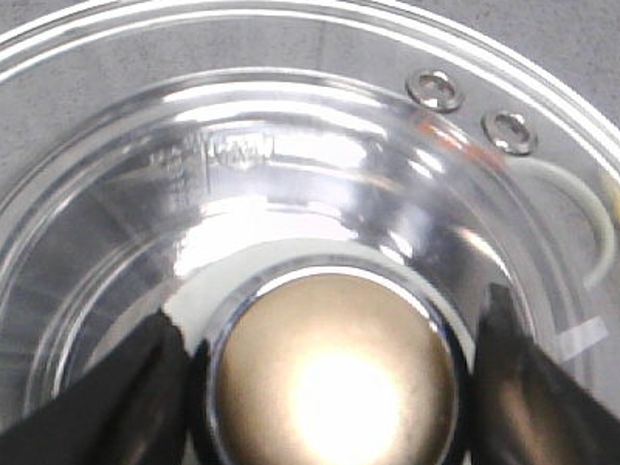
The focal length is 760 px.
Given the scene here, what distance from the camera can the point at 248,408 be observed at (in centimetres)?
10.8

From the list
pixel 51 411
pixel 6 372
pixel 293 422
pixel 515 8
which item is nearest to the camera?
pixel 51 411

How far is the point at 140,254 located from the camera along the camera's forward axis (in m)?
0.19

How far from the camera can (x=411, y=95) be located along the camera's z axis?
19.3cm

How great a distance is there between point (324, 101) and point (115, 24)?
0.05m

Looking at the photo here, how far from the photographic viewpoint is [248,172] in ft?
0.63

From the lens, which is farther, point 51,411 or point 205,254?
point 205,254

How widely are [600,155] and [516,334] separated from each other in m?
0.10

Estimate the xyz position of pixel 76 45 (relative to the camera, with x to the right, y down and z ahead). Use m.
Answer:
(-0.056, -0.045, 0.185)

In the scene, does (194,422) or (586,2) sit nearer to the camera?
(194,422)

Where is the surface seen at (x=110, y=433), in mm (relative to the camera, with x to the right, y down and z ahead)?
(-22, 22, 87)

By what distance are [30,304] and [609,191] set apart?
0.14 metres

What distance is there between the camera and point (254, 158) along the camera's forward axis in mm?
193

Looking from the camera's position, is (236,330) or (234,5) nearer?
(236,330)

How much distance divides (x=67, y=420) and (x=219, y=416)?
27mm

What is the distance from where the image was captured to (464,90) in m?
0.19

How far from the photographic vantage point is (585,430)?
86 millimetres

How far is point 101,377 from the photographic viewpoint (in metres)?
0.09

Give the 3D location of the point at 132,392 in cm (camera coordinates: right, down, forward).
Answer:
(-2.1, 1.9, 9.4)

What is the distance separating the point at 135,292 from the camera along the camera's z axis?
0.19 meters

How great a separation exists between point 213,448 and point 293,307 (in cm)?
2.2

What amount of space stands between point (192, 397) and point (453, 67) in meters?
0.12

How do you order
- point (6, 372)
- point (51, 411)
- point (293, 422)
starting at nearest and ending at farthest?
point (51, 411) < point (293, 422) < point (6, 372)
